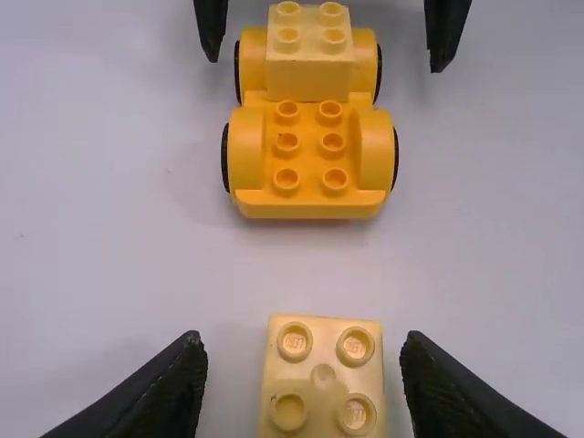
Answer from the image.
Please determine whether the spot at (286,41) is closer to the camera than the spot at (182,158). Yes.
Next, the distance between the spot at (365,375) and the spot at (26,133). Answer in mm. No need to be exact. 170
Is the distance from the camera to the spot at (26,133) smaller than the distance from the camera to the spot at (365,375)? No.
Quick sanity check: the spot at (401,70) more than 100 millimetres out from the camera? Yes.
